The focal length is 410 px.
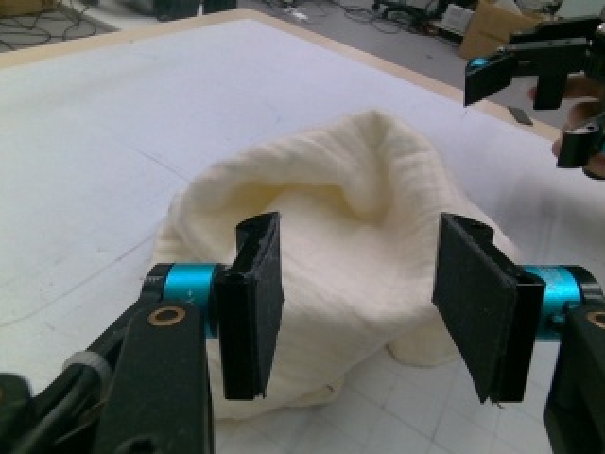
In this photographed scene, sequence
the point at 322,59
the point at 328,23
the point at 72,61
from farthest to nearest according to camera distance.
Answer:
the point at 328,23 → the point at 322,59 → the point at 72,61

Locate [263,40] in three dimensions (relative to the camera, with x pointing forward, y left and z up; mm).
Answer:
(517, 48, 236)

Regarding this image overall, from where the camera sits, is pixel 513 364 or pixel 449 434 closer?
pixel 513 364

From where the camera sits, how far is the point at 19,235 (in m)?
0.217

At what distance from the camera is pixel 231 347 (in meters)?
0.070

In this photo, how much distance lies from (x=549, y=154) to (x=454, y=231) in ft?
1.327

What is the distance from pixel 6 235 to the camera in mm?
215

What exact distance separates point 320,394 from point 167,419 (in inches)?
5.31

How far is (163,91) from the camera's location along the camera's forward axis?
36.5 centimetres

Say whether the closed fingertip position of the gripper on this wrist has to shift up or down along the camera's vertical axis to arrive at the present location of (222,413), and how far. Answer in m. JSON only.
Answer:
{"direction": "down", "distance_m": 0.066}

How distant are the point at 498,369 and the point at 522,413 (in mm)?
152

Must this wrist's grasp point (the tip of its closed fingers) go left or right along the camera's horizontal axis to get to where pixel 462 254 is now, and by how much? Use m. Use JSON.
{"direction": "right", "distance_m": 0.019}

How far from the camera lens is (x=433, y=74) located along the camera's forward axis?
7.899 feet

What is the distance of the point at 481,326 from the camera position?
75 mm

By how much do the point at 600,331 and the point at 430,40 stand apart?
3368 mm

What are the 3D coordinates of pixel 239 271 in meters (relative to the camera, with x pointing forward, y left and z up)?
(0.073, 0.011, -0.008)

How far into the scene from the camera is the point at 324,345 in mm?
154

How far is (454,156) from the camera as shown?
37.2 cm

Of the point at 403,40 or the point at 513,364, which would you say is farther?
the point at 403,40

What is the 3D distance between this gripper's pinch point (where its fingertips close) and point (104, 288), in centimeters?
14.4

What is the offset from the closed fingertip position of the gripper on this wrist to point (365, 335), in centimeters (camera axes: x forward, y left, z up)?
(4.1, -0.9, -3.5)

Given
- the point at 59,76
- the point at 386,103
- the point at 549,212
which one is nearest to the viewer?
the point at 549,212

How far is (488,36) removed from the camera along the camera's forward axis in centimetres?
273.3

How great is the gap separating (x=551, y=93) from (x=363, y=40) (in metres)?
2.646

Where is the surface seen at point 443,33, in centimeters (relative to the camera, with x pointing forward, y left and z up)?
(312.0, -109.9, 150.9)

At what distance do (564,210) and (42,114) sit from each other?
0.417 metres

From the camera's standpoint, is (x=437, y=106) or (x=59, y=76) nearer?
(x=59, y=76)
